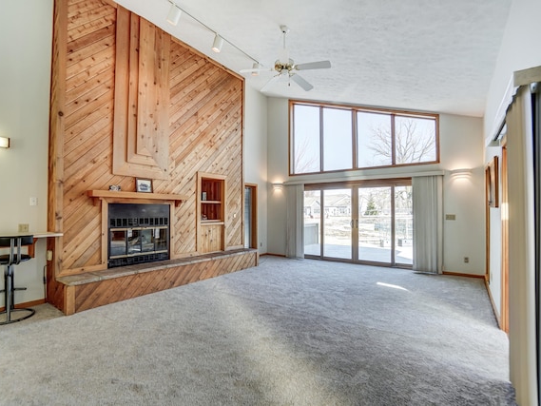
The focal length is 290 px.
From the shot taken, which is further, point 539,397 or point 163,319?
point 163,319

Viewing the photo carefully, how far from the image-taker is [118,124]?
4611 millimetres

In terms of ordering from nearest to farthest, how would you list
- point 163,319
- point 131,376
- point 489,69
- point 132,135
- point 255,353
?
point 131,376
point 255,353
point 163,319
point 489,69
point 132,135

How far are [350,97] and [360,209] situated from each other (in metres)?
2.59

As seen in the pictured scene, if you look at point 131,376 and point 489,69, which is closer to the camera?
point 131,376

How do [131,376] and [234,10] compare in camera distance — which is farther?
[234,10]

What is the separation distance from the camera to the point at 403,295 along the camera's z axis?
15.0ft

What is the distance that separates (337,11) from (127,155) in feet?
12.1

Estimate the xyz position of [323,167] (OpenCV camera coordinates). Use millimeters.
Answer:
(1386, -922, 7696)

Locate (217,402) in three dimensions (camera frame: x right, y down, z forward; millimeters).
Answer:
(-362, 1349, 1955)

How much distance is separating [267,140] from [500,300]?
6409 mm

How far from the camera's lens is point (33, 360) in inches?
95.8

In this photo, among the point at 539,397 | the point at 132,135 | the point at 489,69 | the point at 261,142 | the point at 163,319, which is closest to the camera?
the point at 539,397

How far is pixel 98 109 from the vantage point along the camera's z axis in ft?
14.4

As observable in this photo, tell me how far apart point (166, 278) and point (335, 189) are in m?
4.59

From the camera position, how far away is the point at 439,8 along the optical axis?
299cm

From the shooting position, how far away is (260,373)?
2.33 meters

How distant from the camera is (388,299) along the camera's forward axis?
4371 millimetres

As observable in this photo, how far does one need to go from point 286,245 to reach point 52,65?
618 centimetres

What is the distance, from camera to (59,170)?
12.9ft

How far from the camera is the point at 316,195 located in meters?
7.81

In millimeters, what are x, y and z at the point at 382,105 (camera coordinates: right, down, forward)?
(2430, -2129, 6431)

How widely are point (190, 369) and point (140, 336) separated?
0.93 m
